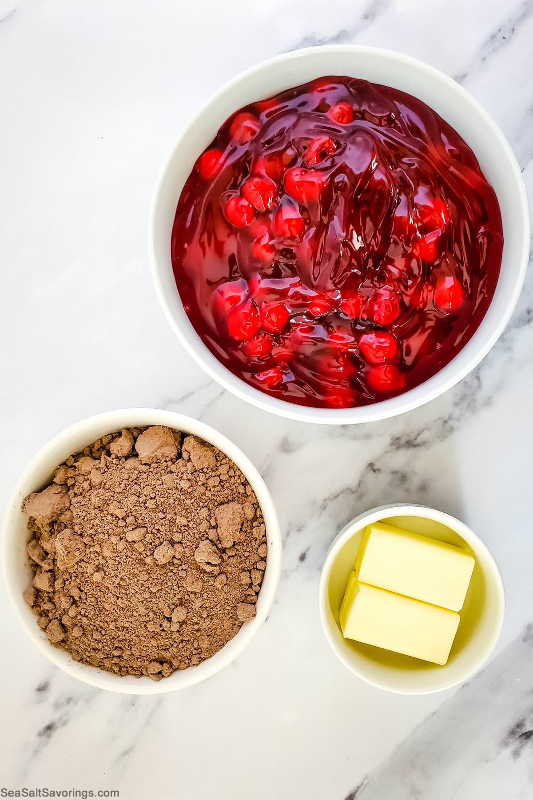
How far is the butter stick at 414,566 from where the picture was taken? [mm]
422 millimeters

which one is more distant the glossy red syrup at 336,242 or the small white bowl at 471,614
The small white bowl

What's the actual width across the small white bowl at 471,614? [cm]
9.9 centimeters

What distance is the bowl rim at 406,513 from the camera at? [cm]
41.8 centimeters

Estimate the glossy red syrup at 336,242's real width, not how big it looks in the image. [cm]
14.7 centimeters

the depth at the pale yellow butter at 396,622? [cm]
42.6 centimeters

